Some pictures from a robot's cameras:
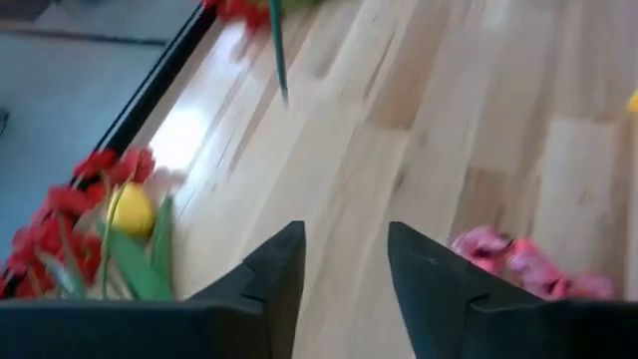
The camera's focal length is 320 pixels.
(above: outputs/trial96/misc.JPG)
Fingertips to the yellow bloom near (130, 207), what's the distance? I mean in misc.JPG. 217 millimetres.
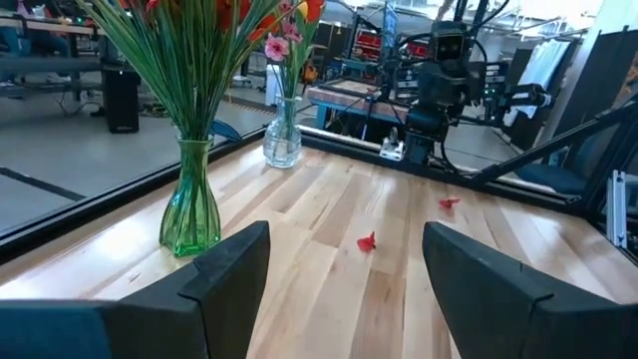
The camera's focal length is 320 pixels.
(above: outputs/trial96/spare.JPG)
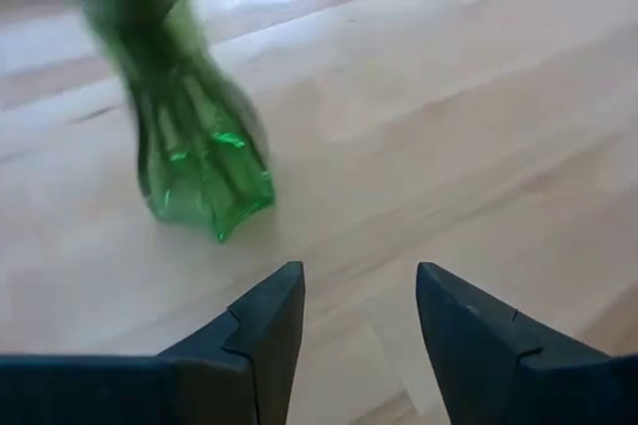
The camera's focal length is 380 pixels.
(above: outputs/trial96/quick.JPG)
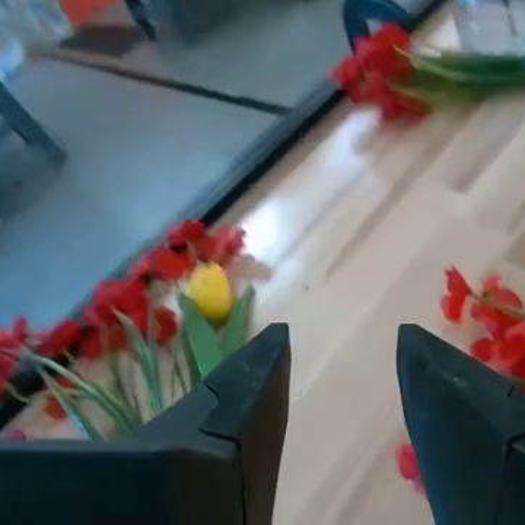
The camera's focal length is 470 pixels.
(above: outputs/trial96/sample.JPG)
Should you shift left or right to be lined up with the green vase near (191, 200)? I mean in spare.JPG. Left.
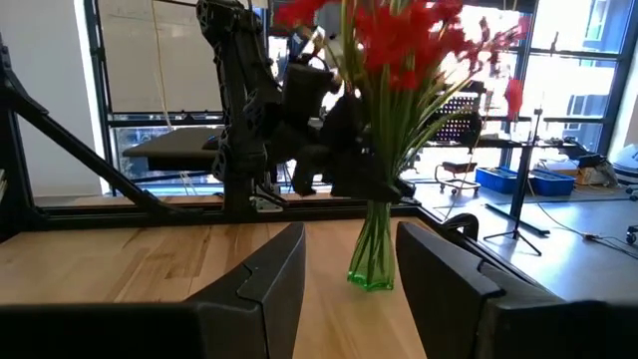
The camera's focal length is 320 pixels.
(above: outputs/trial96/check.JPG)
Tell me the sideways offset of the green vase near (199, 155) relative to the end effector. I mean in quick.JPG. Left 64 millimetres.
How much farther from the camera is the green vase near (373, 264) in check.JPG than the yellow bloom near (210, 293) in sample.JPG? 63 millimetres.
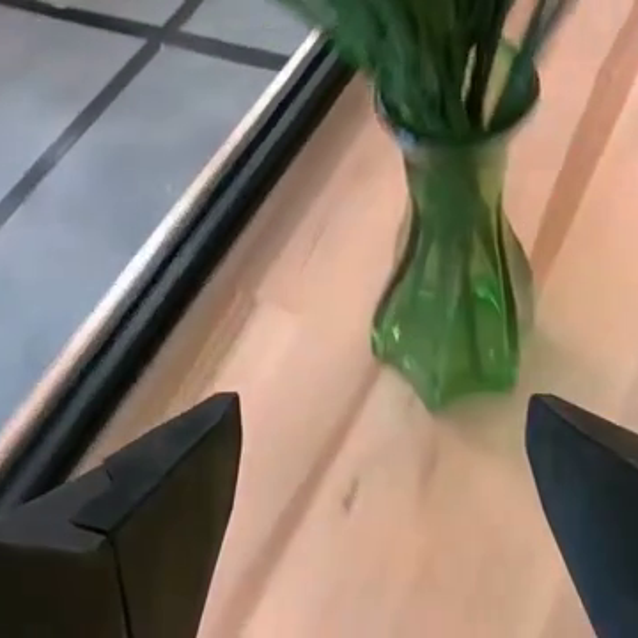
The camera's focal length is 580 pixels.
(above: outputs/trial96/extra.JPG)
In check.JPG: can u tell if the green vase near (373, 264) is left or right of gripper Right.
